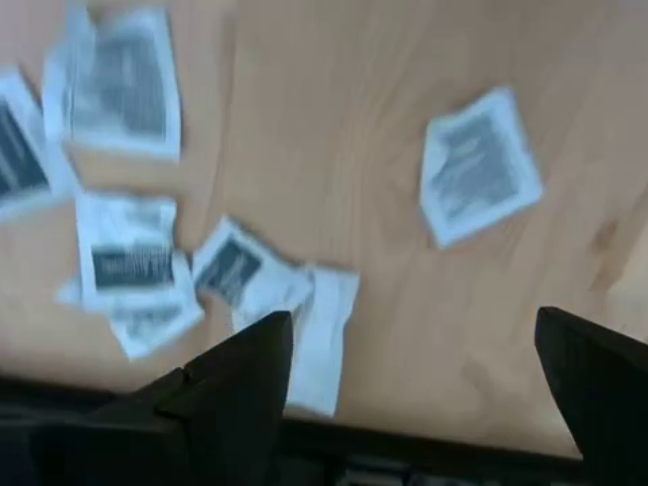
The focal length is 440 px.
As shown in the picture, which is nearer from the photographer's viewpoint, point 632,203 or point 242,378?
point 242,378

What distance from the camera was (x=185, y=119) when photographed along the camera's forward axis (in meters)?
0.184

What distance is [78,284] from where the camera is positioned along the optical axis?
214 millimetres

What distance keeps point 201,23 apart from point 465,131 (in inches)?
4.30

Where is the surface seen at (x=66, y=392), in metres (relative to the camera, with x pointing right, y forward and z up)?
(-0.142, 0.256, -0.083)

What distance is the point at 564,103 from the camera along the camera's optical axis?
0.168 m

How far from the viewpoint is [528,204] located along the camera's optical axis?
0.189 metres

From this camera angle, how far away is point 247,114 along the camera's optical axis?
0.181m

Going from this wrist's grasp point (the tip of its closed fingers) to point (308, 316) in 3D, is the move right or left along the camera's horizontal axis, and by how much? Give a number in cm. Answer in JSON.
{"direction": "left", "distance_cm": 2.9}

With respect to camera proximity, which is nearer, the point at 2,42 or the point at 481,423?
the point at 2,42

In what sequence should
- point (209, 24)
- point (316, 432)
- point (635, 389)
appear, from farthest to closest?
1. point (316, 432)
2. point (209, 24)
3. point (635, 389)

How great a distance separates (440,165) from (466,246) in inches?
1.69

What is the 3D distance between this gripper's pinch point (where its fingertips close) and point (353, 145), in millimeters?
98

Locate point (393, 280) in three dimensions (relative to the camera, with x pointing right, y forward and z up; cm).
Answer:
(3.5, 21.3, -1.8)

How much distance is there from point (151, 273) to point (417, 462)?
0.181 m

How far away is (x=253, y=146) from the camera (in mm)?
188

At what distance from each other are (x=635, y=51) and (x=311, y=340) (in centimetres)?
19.1

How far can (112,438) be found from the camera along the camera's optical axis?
0.048 meters

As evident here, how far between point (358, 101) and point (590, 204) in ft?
0.376

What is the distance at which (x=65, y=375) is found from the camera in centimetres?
25.8

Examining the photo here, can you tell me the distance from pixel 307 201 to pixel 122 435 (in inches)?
6.05

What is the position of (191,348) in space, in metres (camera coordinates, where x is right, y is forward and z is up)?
(-0.070, 0.242, -0.057)

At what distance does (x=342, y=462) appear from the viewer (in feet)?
0.820

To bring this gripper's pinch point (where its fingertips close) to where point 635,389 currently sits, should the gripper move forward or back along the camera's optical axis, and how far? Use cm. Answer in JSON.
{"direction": "back", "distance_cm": 4.2}

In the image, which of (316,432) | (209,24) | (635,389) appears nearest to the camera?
(635,389)

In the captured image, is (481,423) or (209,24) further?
(481,423)

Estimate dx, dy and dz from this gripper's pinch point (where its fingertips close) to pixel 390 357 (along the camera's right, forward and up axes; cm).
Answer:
(1.5, 12.8, -4.2)
